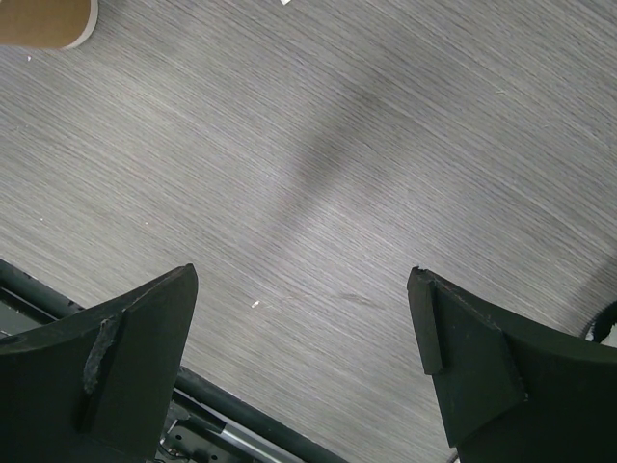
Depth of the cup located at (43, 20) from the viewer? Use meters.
0.216 meters
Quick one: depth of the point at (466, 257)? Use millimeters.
287 millimeters
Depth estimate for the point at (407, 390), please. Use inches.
13.0 inches
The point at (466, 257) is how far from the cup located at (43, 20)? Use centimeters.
31.5 centimeters
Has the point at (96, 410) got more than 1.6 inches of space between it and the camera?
yes
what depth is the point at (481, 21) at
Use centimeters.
23.9 centimeters
